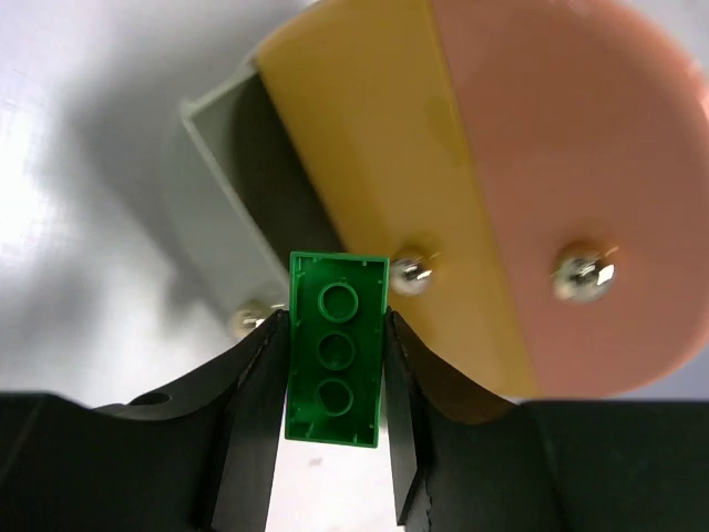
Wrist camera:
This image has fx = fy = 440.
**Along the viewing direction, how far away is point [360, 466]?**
Its depth is about 0.413 m.

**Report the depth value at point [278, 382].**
Maybe 0.120 m.

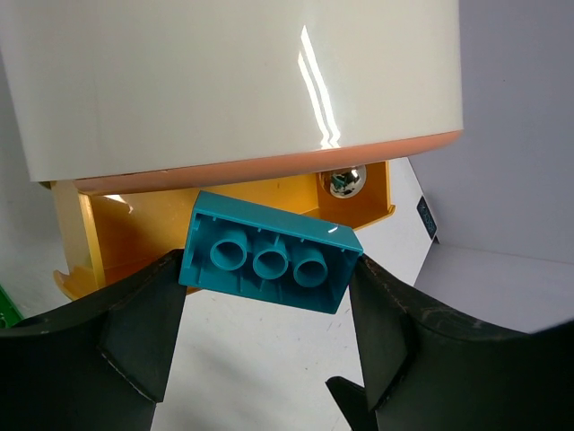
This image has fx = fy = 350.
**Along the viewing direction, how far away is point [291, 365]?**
Its depth is about 0.478 m.

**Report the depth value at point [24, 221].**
Maybe 0.259 m.

